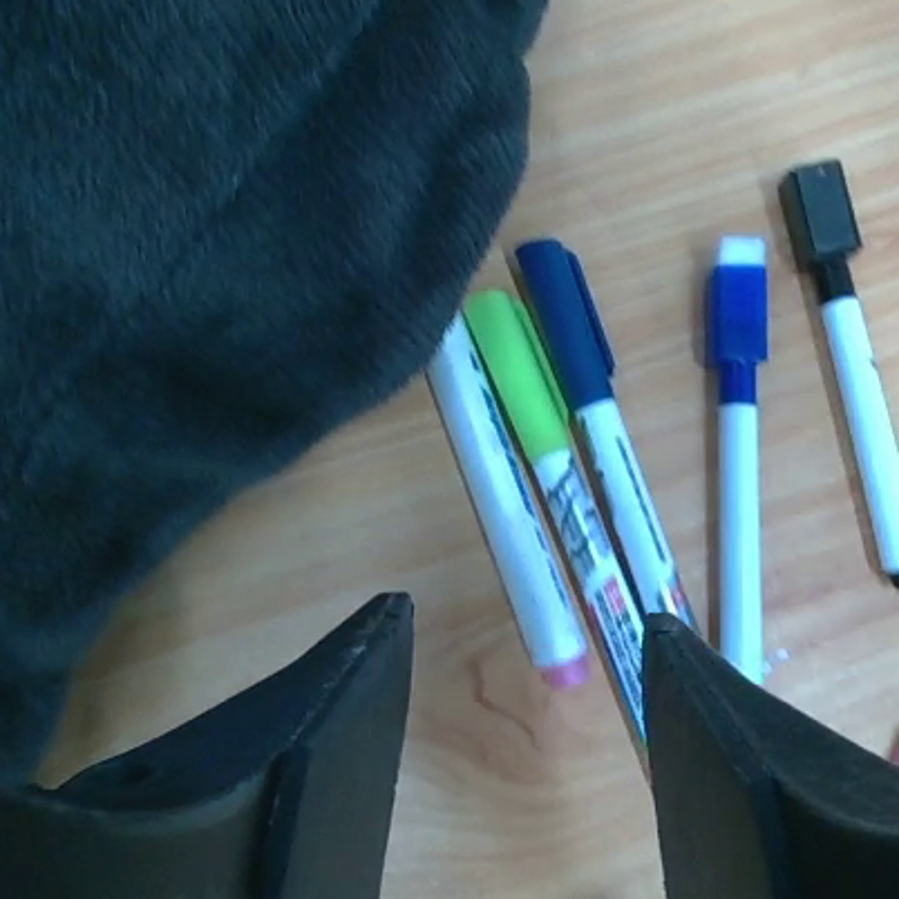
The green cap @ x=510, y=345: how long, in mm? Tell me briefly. The physical length of the green cap @ x=510, y=345 comes to roughly 42 millimetres.
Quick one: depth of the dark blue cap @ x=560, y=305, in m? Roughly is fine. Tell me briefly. The camera sees the dark blue cap @ x=560, y=305 at a depth of 0.21 metres.
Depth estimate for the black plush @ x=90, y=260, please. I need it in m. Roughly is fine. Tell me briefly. Looking through the camera, the black plush @ x=90, y=260 is about 0.11 metres away.
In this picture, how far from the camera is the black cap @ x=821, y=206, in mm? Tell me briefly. The black cap @ x=821, y=206 appears at a camera distance of 207 millimetres.
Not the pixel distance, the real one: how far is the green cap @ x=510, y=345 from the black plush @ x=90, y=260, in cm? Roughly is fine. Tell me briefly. The distance of the green cap @ x=510, y=345 from the black plush @ x=90, y=260 is about 11 centimetres.
